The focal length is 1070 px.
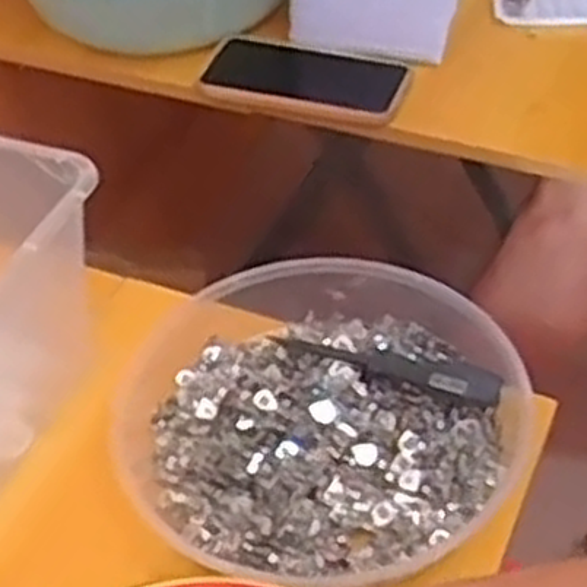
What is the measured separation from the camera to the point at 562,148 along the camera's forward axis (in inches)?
31.72

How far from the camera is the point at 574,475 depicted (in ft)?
3.73

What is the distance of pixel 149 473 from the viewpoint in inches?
23.59

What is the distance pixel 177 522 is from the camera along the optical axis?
57.5cm

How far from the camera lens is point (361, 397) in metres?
0.62

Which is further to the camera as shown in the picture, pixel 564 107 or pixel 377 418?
pixel 564 107

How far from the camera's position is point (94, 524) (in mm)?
584

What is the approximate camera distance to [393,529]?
56.8 centimetres

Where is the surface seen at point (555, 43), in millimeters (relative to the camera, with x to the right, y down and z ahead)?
(229, -218, 919)

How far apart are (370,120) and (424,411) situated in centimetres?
30.4

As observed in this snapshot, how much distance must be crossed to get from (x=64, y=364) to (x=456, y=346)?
0.24 meters

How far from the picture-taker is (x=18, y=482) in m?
0.60

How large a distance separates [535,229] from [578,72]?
13.7 centimetres

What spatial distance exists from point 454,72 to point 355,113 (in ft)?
0.33

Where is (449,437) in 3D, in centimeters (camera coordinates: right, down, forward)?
(8.9, 8.2, 60.5)

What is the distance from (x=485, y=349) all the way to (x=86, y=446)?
24.1cm

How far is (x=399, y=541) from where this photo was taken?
562mm

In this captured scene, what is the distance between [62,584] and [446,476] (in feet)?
0.69

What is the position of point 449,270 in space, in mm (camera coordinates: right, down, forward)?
(218, -32, 1482)
